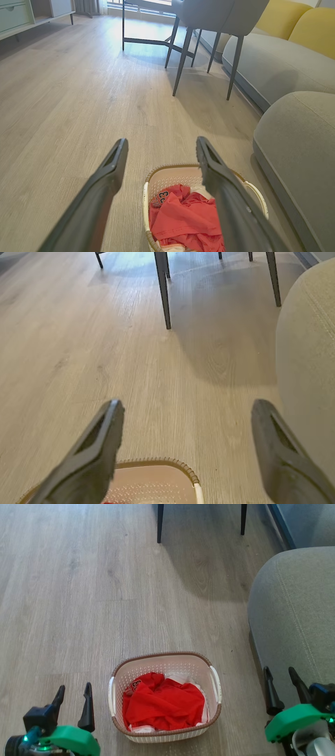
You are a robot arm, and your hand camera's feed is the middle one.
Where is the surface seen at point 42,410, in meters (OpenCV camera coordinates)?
(-0.362, 0.093, 0.962)

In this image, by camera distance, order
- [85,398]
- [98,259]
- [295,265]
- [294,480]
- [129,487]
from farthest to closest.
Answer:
[98,259], [295,265], [85,398], [129,487], [294,480]

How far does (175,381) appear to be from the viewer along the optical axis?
90.7cm

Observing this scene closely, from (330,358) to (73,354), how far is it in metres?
0.964

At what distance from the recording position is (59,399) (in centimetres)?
98.2

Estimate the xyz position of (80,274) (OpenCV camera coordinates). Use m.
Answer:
(-0.499, -0.597, 1.839)

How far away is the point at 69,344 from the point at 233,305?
0.634 m

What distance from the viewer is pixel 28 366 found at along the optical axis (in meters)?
1.179

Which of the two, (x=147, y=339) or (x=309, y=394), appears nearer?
(x=309, y=394)

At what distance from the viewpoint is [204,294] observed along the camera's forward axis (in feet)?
4.194

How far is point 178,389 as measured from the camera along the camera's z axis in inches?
34.55

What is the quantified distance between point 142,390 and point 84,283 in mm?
1039

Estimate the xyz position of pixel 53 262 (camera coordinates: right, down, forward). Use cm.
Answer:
(-77.8, -78.8, 218.1)

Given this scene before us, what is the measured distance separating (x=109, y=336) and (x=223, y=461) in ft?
2.305

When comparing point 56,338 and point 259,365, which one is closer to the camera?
point 259,365

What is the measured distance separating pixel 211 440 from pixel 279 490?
2.135 ft

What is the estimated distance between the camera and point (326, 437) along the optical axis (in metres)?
0.359

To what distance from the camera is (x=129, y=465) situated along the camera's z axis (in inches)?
20.80

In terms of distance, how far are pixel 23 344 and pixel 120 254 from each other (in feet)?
3.066

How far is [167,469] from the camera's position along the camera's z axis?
51.4 centimetres

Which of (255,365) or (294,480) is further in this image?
(255,365)

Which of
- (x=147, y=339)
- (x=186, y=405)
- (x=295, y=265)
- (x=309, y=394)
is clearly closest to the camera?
(x=309, y=394)

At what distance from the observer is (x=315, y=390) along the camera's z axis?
386mm
